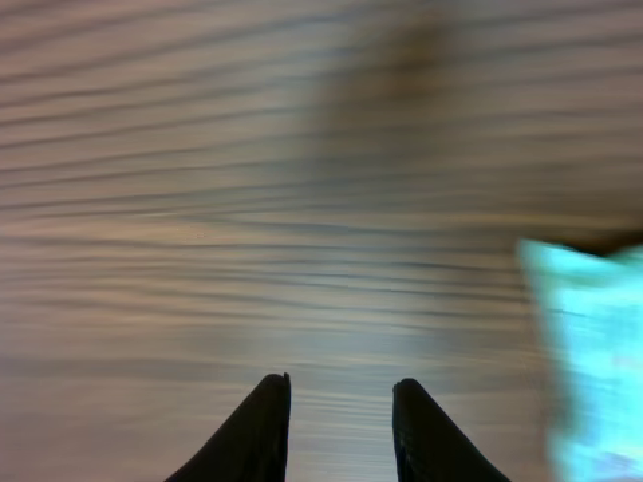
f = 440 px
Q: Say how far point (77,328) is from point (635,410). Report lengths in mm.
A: 228 mm
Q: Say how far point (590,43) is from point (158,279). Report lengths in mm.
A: 171 mm
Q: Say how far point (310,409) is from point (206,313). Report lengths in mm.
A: 67 mm
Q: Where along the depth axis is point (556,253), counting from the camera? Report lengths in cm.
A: 14.3 cm
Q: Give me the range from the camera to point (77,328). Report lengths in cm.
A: 19.7 cm
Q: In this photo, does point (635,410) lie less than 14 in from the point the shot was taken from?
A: yes
